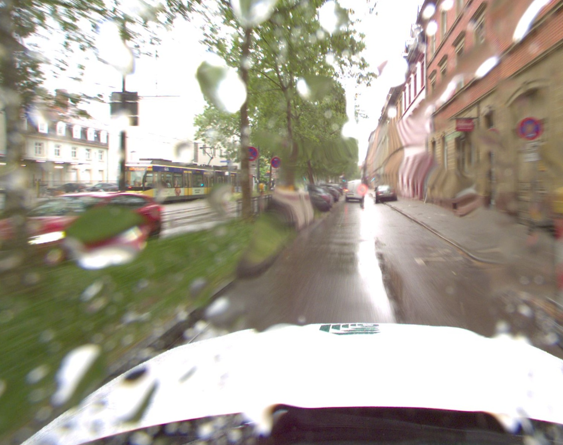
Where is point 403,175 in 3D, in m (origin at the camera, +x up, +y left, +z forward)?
(4.59, -12.20, 34.45)

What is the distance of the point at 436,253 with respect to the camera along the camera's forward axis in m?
7.69

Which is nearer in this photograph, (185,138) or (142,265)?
(142,265)

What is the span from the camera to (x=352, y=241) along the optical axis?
965 cm

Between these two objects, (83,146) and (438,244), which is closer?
(438,244)

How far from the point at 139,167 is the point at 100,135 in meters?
61.4

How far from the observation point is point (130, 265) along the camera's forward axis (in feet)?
19.4

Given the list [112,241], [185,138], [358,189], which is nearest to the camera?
[112,241]

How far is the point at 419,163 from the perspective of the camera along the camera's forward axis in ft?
83.8

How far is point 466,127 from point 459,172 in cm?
362

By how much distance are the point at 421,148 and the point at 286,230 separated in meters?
17.3

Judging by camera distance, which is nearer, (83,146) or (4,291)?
(4,291)

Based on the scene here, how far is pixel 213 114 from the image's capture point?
125 feet

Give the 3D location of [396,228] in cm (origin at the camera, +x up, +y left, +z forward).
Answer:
(-21, -394, 1200)

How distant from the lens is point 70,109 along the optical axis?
558 inches

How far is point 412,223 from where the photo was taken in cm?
1306

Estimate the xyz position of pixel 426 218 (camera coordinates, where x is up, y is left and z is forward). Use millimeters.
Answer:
(123, -5705, 13606)

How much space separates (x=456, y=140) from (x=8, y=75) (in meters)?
16.7

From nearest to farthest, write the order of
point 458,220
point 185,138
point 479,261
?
point 479,261, point 458,220, point 185,138

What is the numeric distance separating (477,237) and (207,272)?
6.92 metres

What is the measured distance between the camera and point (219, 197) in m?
34.5

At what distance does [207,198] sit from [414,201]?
20.0 m

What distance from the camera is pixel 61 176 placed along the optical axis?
2826 inches
